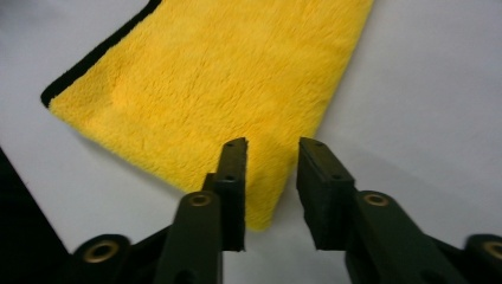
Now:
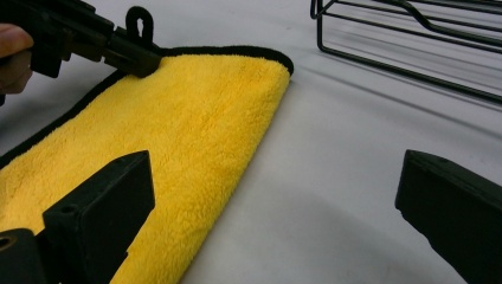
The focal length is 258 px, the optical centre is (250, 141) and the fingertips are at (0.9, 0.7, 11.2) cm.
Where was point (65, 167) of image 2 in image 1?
[160, 57]
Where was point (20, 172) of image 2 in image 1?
[117, 62]
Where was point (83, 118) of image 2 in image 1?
[162, 13]
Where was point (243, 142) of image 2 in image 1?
[352, 23]
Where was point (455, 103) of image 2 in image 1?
out of view
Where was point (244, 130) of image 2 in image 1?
[351, 12]
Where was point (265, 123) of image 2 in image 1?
[371, 3]
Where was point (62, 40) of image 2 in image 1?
out of view
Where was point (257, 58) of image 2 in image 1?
out of view
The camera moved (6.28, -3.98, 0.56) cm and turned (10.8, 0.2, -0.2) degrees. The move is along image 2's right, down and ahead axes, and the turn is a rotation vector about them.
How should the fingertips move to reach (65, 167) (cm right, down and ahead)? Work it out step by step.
Same point in image 1: (160, 57)
Lens distortion: small
Corrected for the turn = (160, 57) rotated by (-10.8, -0.2, 0.2) degrees = (163, 108)
Disparity in x = 163 - 65 = 98 px
Pixels from centre = 163 - 250 = -87 px
Depth = (focal length * move right - pixels from centre * move ahead) / disparity = (258 * 6.28 - (-87) * 0.56) / 98 = (1620.24 - (-48.72)) / 98 = 1668.96 / 98 = 17.0 cm
Right of the camera = (x - centre x) * depth / focal length = (65 - 250) * 17.0 / 258 = -12.2 cm
Down from the camera = (y - centre y) * depth / focal length = (167 - 141) * 17.0 / 258 = 1.7 cm
From the fingertips = (right, down, depth) - fingertips = (-12.2, 1.7, 17.0) - (0.9, 0.7, 11.2) = (-13.1, 1.0, 5.8) cm
Between the fingers? no
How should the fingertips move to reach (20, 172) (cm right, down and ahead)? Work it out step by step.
Same point in image 1: (117, 62)
Lens distortion: small
Corrected for the turn = (117, 62) rotated by (-10.8, -0.2, 0.2) degrees = (121, 112)
Disparity in x = 121 - 20 = 101 px
Pixels from centre = 121 - 250 = -129 px
Depth = (focal length * move right - pixels from centre * move ahead) / disparity = (258 * 6.28 - (-129) * 0.56) / 101 = (1620.24 - (-72.24)) / 101 = 1692.48 / 101 = 16.8 cm
Right of the camera = (x - centre x) * depth / focal length = (20 - 250) * 16.8 / 258 = -15.0 cm
Down from the camera = (y - centre y) * depth / focal length = (172 - 141) * 16.8 / 258 = 2.0 cm
From the fingertips = (right, down, depth) - fingertips = (-15.0, 2.0, 16.8) - (0.9, 0.7, 11.2) = (-15.9, 1.3, 5.6) cm
Between the fingers? no
